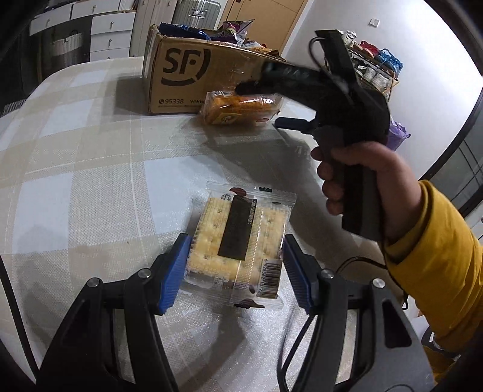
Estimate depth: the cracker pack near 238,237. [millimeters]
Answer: 119 millimeters
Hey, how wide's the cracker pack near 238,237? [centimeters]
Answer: 5.8 centimeters
